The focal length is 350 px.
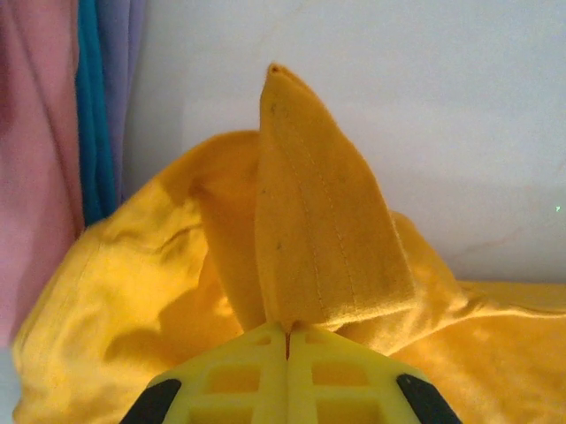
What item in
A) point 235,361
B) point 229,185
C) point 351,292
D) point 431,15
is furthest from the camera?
point 431,15

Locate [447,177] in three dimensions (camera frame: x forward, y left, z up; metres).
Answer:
(0.189, -0.089, 0.018)

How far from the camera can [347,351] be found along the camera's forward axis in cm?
7.3

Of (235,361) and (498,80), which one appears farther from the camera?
(498,80)

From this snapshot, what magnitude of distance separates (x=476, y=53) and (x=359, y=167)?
133mm

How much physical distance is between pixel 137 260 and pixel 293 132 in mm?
84

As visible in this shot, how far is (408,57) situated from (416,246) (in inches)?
3.86

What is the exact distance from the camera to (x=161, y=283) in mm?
155

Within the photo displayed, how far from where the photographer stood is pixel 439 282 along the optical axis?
17.7 cm

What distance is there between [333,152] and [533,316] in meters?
0.174

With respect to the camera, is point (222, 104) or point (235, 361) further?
point (222, 104)

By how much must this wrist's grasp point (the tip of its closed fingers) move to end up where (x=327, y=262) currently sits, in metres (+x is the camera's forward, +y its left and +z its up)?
(0.001, -0.010, 0.021)

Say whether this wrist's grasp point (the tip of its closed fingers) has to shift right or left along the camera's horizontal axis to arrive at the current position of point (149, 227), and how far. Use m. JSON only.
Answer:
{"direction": "left", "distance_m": 0.054}

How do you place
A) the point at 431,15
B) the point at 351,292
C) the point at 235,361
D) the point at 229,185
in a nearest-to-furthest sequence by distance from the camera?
the point at 235,361, the point at 351,292, the point at 229,185, the point at 431,15

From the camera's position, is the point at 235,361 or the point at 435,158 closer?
the point at 235,361

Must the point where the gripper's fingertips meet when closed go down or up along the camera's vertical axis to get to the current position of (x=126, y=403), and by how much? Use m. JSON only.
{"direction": "down", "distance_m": 0.059}

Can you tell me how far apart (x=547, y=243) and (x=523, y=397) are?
93 mm

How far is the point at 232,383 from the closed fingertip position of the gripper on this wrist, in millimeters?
25

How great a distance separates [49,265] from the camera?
5.04 inches

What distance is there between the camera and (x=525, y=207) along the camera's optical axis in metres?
0.192

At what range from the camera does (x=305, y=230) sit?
0.316ft

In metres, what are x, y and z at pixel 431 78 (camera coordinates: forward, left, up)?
(0.181, -0.077, 0.070)

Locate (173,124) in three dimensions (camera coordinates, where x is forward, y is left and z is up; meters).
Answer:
(0.181, 0.057, 0.045)

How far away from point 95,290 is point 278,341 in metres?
0.088

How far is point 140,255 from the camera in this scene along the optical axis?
139 millimetres

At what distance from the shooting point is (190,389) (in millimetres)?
60

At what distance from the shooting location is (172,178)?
135 millimetres
